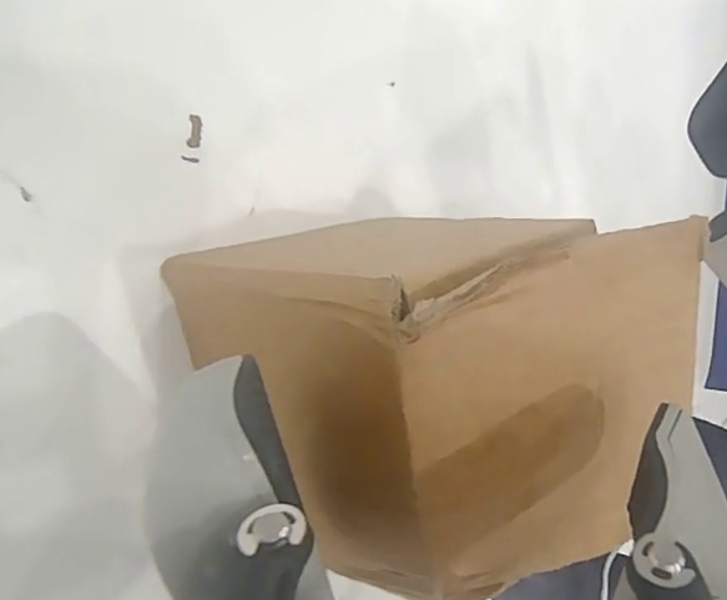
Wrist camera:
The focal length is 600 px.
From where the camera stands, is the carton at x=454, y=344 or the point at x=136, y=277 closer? The carton at x=454, y=344 is in front.
